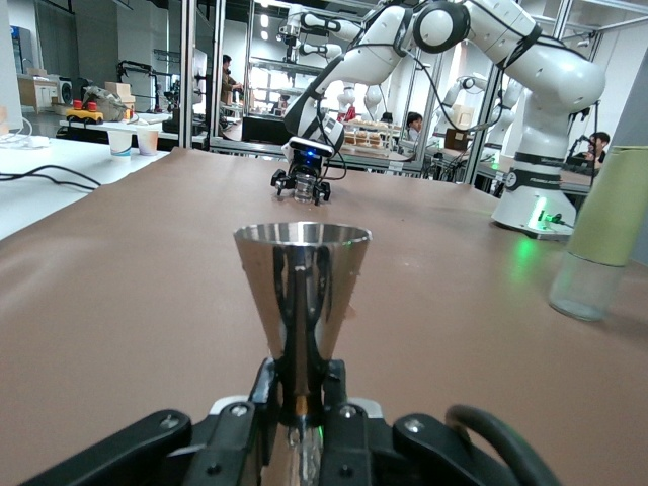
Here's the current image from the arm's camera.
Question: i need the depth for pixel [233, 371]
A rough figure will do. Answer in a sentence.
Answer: Pixel [233, 371] sits 34cm from the camera.

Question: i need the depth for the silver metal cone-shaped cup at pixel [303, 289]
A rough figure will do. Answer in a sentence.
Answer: The silver metal cone-shaped cup at pixel [303, 289] sits 12cm from the camera.

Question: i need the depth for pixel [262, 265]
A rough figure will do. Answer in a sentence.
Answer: Pixel [262, 265] sits 12cm from the camera.

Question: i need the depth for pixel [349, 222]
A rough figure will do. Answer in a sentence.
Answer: Pixel [349, 222] sits 85cm from the camera.

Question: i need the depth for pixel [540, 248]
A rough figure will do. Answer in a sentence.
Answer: Pixel [540, 248] sits 87cm from the camera.

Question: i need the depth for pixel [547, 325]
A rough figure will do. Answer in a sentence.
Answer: Pixel [547, 325] sits 51cm from the camera.

